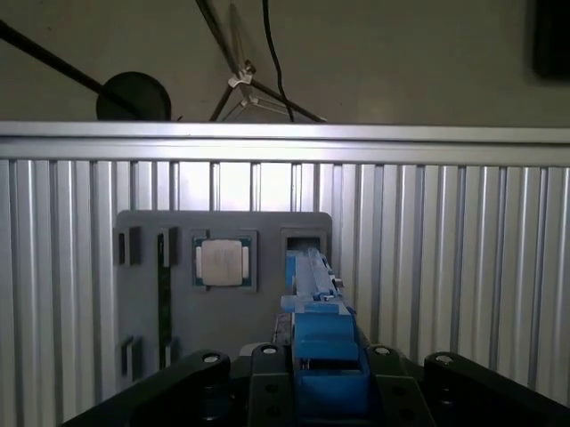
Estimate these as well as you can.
**How far does the camera sit from the point at [545, 107], in mm? Use a full sentence.**
The distance from the camera to the point at [545, 107] is 1123 mm.

**What is the true 3D distance from the point at [405, 46] to the point at [135, 20], in mm? Use a full sentence.**
From the point at [405, 46] to the point at [135, 20] it is 862 mm.

**From the camera's point of view, is the point at [469, 33] more than 510 mm away? Yes or no?**
Yes.

